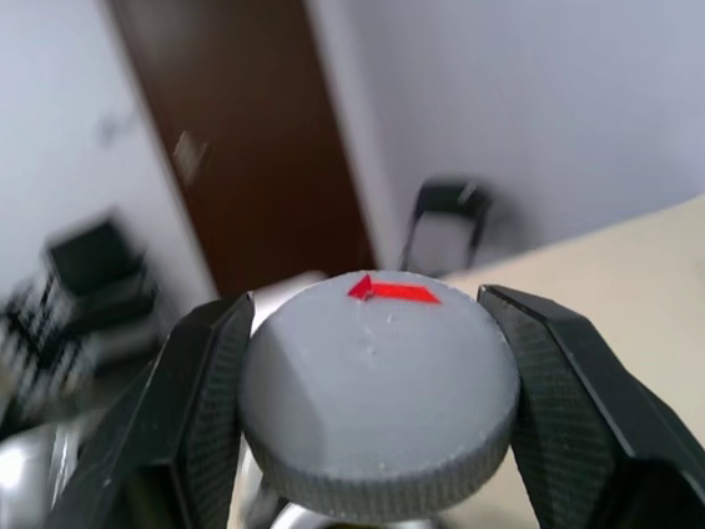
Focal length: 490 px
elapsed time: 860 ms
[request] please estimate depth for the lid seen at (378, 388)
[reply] 3.2 inches
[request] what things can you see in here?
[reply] black gripper jaws, a grey round cap, a red arrow, a brown door, dark chairs, a pale tabletop, white walls
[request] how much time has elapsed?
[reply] 860 ms have elapsed.
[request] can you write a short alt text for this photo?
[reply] a gripper's two black jaws around a round grey cap-like object, with a blurry room behind it.
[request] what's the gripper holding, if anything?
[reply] a round grey cap-like object
